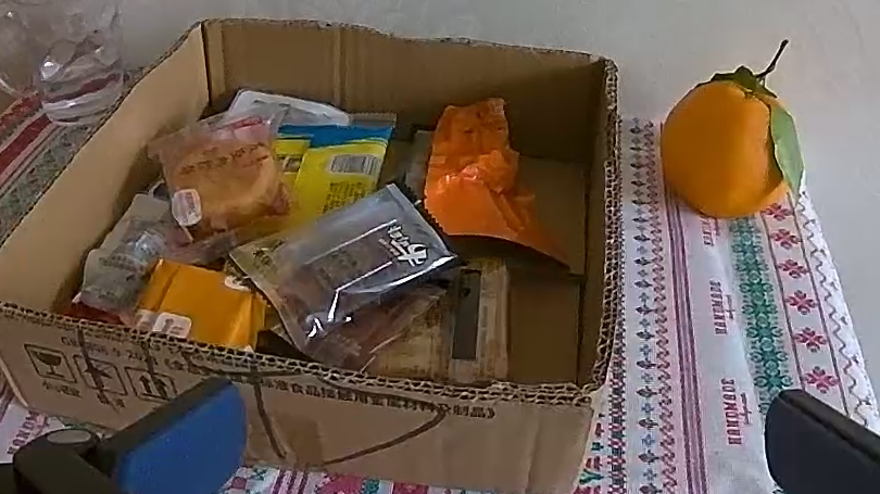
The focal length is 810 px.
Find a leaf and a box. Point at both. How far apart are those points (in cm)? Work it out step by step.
Leaf: pixel (786, 141), depth ≈ 44.1 cm
Box: pixel (514, 435), depth ≈ 27.0 cm
Gap across the image ≈ 19.4 cm
Depth gap = 44.1 - 27.0 = 17.1 cm
Straight-line distance = √(gap across the image² + depth gap²) = √(19.4² + 17.1²) = 25.9 cm
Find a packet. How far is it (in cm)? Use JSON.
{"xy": [351, 260], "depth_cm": 33.0}
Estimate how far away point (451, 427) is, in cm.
26.9
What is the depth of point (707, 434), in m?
0.34
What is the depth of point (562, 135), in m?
0.48
